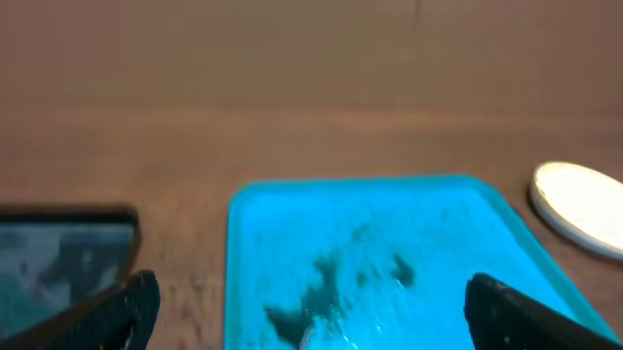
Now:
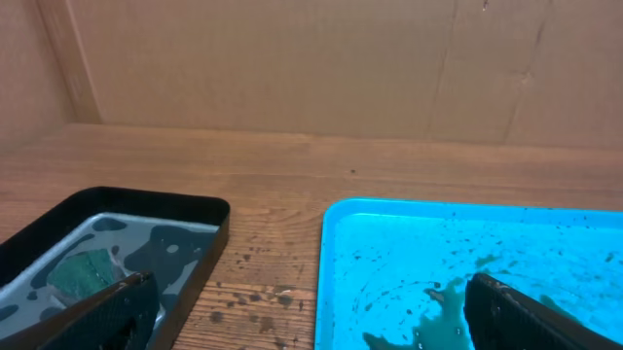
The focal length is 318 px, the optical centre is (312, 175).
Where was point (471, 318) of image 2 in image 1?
on the gripper
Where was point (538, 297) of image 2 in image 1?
[391, 256]
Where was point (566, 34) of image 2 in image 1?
[435, 17]
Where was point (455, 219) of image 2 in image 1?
[340, 194]
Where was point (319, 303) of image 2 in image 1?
[228, 290]
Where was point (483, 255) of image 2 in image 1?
[358, 225]
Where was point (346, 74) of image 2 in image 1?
[243, 50]
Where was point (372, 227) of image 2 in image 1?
[272, 210]
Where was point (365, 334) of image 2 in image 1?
[265, 307]
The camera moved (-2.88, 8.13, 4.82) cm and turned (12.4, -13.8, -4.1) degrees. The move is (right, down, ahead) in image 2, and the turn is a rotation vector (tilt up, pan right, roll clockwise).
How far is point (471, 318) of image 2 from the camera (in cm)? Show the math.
Same point in image 1: it moves with the camera, so can't triangulate
Depth by eye ≈ 9.3 cm
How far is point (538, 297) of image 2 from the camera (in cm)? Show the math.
Same point in image 1: (391, 256)
Lens distortion: small
Corrected for the turn = (391, 256) rotated by (-12.4, 13.8, 4.1) degrees = (481, 358)
Parallax in y = 358 - 297 = 61 px
Pixels from centre = 358 - 175 = 183 px
Depth = (focal length · move down - pixels from centre · move ahead) / parallax = (318 · 8.13 - 183 · 4.82) / 61 = (2585.34 - 882.06) / 61 = 1703.28 / 61 = 27.9 cm
